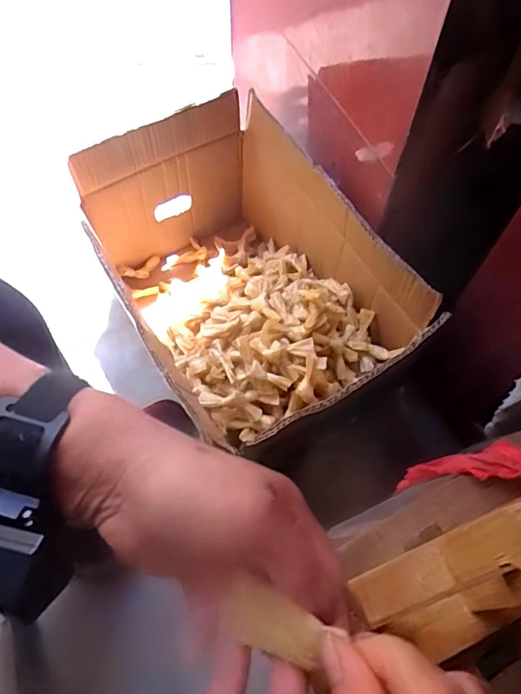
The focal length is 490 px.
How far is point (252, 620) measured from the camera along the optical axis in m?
0.219

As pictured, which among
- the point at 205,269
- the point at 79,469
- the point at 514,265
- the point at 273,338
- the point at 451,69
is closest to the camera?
the point at 79,469

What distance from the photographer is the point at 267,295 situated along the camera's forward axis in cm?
64.5

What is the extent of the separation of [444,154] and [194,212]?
1.506 feet

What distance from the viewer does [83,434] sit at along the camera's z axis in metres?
0.216

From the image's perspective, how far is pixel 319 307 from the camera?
2.011ft

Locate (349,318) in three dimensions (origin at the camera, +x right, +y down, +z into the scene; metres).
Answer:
(0.127, -0.041, 0.693)

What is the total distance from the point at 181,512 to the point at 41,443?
0.226 feet

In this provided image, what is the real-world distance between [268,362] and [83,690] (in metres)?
0.447

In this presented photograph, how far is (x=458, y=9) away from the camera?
0.377 meters

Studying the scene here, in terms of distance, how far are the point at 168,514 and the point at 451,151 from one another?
1.566ft

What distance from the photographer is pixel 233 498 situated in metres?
0.201

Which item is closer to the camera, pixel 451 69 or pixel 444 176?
pixel 451 69

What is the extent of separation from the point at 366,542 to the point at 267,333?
0.321 metres

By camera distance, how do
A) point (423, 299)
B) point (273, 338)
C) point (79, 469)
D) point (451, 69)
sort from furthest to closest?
point (273, 338) → point (423, 299) → point (451, 69) → point (79, 469)

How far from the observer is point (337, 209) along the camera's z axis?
0.632m

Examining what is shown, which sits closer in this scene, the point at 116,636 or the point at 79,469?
the point at 79,469

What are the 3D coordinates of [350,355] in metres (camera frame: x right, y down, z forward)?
(0.118, 0.011, 0.641)

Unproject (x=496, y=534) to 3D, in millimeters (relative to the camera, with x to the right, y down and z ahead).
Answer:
(119, 95, 247)

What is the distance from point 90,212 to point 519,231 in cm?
56.2

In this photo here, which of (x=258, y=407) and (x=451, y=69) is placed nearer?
(x=451, y=69)

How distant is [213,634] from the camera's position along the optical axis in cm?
22.4

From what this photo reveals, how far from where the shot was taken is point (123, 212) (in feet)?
2.492
